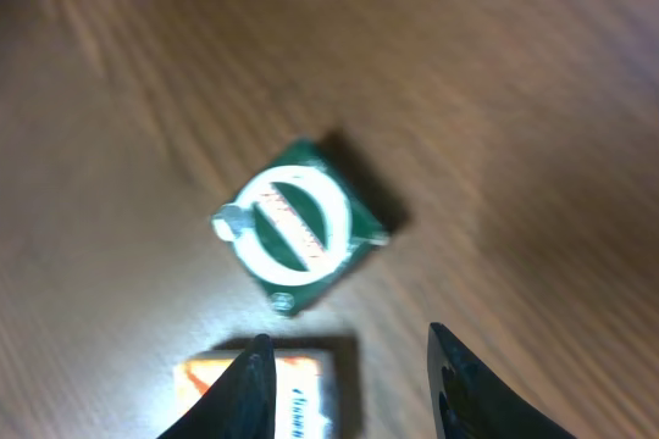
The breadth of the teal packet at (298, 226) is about 6.2 cm.
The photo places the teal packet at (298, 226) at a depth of 18.4 cm.
